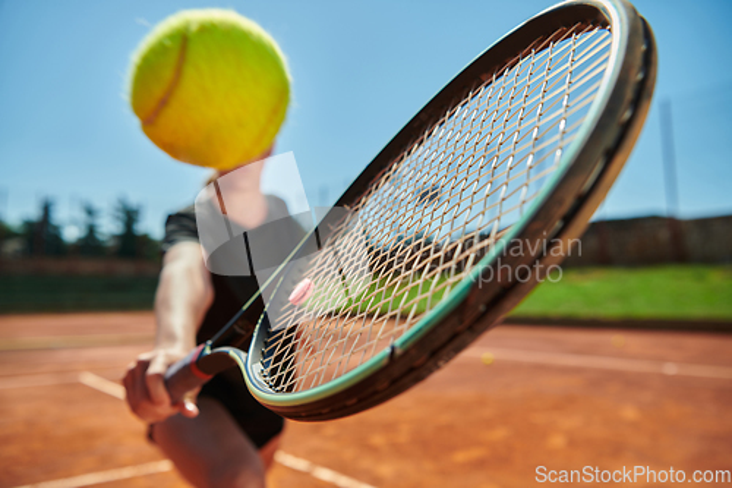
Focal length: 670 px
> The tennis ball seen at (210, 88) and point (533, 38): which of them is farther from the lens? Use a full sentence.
Of the two, the tennis ball seen at (210, 88) and point (533, 38), the farther is the tennis ball seen at (210, 88).
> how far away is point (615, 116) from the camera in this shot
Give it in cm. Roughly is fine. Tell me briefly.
The z-distance from the camera to point (615, 116) is 15 cm.
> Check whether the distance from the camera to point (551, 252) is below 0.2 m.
Yes
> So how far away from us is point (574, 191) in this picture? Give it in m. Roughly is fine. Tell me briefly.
Looking through the camera, point (574, 191) is about 0.14 m away.
